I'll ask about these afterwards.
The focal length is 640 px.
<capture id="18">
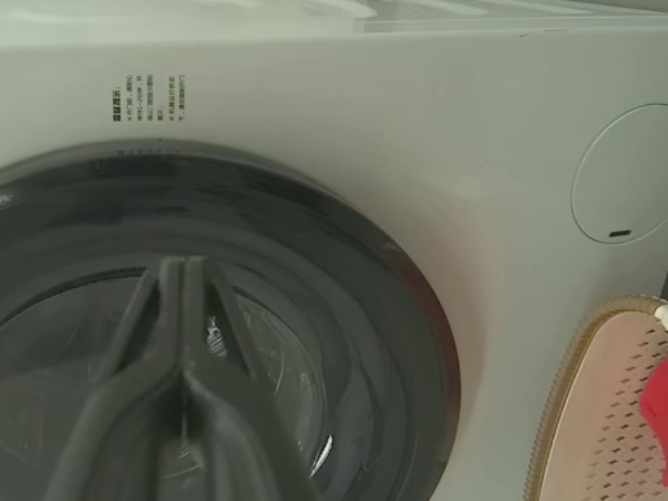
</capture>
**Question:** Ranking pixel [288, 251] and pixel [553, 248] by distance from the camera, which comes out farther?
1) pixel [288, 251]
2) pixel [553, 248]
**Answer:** 2

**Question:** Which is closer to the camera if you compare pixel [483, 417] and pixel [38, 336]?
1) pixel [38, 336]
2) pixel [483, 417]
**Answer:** 1

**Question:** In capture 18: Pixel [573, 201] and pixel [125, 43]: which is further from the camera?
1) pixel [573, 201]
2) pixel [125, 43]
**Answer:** 1

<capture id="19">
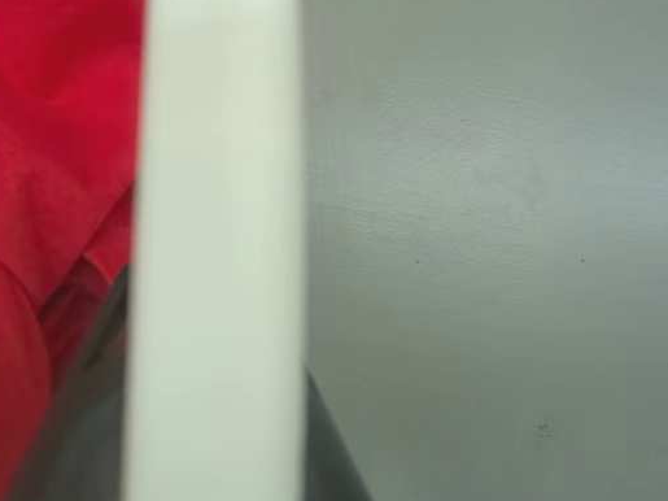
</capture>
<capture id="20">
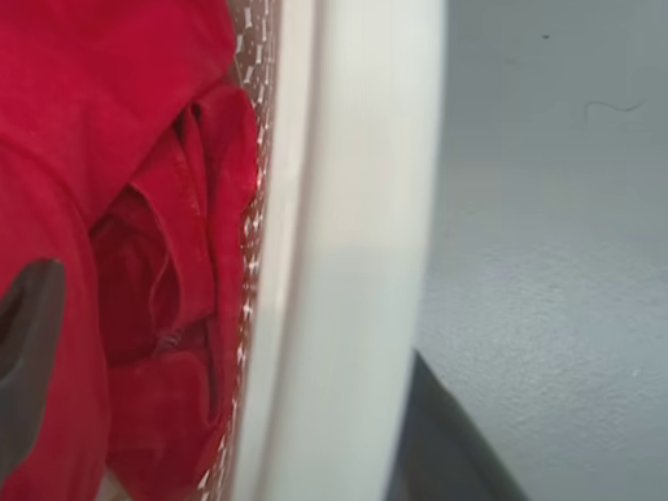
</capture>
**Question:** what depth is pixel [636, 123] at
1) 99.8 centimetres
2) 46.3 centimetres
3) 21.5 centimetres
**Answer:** 3

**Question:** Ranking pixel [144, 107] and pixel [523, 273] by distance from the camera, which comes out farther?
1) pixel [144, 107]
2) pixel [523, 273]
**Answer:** 2

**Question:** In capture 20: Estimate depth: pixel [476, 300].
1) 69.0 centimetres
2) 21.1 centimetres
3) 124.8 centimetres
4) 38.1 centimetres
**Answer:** 2

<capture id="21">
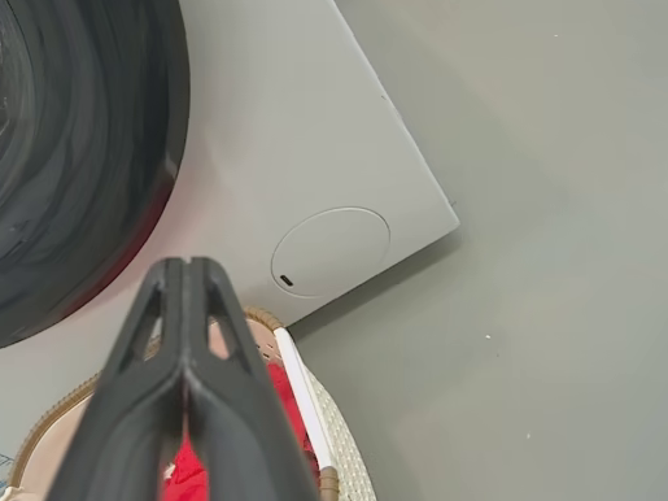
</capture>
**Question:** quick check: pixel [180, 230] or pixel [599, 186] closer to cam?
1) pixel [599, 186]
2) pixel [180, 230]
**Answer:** 2

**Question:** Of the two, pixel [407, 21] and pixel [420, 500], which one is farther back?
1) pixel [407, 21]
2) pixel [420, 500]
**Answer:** 1

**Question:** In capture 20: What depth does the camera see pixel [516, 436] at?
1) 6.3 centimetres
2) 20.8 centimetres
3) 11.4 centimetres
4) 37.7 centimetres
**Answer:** 2

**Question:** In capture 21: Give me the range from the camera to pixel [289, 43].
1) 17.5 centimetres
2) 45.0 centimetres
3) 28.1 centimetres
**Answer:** 2

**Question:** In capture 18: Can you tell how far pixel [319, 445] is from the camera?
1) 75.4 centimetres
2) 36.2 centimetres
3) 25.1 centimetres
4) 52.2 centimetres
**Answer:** 4

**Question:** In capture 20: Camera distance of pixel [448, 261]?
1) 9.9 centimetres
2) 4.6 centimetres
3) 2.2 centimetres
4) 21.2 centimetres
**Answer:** 4

